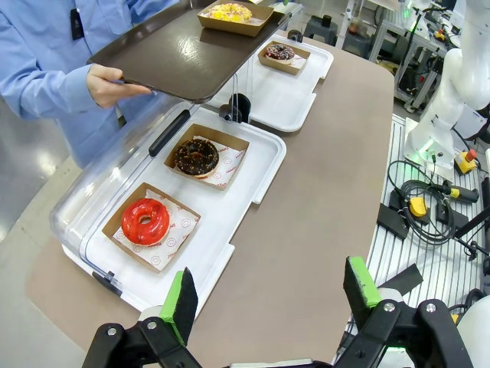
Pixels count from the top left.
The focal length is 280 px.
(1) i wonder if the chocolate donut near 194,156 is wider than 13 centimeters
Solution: No.
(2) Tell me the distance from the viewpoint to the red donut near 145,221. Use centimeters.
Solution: 49.1
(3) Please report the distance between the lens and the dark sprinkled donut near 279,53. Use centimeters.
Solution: 80.3
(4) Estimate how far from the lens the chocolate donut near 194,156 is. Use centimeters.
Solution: 57.1
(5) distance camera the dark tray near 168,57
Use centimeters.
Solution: 47.8
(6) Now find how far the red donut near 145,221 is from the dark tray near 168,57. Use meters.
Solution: 0.313
